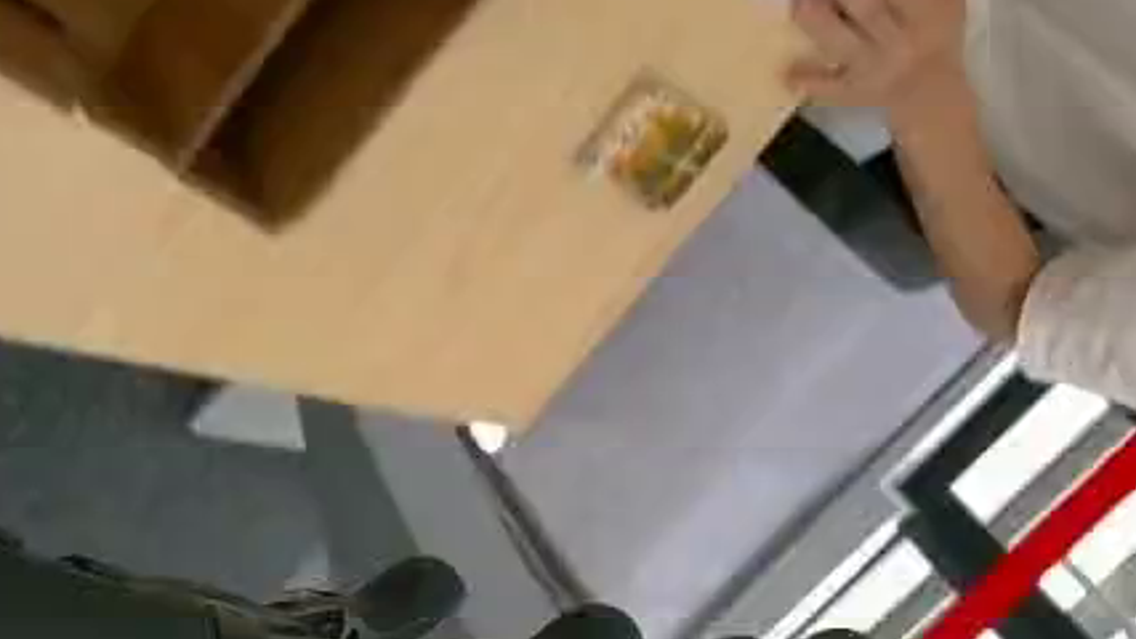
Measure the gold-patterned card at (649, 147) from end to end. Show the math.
Real size ≈ 6.0 cm
Edges: (622, 190), (686, 92)
Size in the image = √((686 − 622)² + (190 − 92)²) = 117 px
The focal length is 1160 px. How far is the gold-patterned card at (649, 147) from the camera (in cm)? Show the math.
Depth = focal length × real size / size in the image = 1160 × 6.0 / 117 = 59.5 cm
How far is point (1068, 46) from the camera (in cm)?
84.8
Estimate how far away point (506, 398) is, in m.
0.69
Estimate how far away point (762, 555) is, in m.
3.46
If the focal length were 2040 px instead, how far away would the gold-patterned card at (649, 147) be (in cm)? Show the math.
Depth = focal length × real size / size in the image = 2040 × 6.0 / 117 = 104.6 cm
